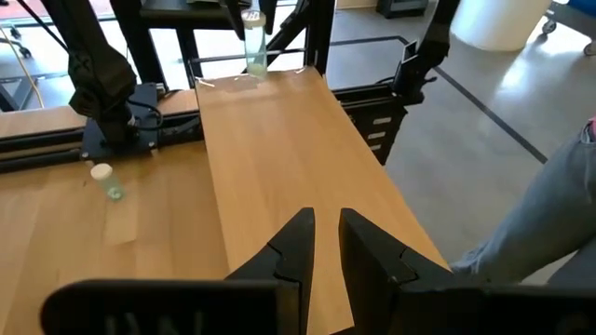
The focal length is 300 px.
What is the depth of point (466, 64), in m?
2.632
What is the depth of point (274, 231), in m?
0.300
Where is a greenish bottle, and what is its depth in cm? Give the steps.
Pixel: (106, 180)
Edge pixels: (96, 165), (122, 197)
Size in pixels = sqrt((122 - 96)^2 + (197 - 165)^2) = 41 px
Actual size ≈ 6.7 cm
Depth = focal length * actual size / size in pixels = 300 * 6.7 / 41 = 49.0 cm
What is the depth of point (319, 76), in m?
0.493
